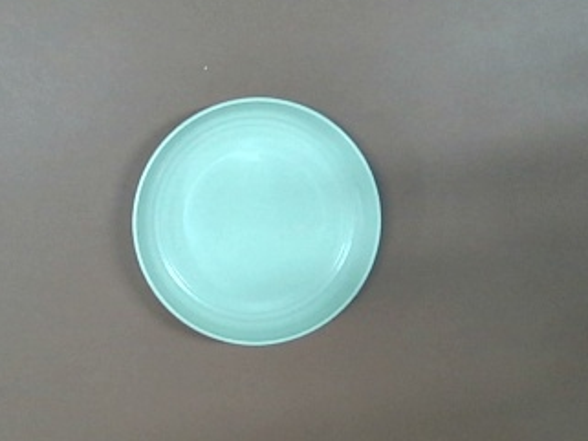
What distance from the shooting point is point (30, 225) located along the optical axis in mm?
525

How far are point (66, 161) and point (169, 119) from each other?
0.274 ft

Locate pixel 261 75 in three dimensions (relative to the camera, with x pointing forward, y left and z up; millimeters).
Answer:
(528, 25, 106)

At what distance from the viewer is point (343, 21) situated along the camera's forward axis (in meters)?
0.528

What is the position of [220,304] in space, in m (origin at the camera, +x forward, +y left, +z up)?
(0.539, 0.057, -0.065)

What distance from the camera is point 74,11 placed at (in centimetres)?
50.8

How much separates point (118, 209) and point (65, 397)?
0.156 meters

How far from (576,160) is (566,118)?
33 mm

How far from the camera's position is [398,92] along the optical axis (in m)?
0.538

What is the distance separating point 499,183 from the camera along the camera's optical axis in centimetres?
55.1

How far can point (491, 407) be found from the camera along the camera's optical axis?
572 mm

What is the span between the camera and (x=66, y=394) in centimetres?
54.1

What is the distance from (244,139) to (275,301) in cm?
12.4

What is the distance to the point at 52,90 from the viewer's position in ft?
1.687

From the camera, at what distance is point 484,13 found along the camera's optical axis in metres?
0.535

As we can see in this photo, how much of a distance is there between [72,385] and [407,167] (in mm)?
309

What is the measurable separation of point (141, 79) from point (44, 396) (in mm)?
257

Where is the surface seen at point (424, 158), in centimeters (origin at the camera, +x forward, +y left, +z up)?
(54.5, -9.6, 4.6)
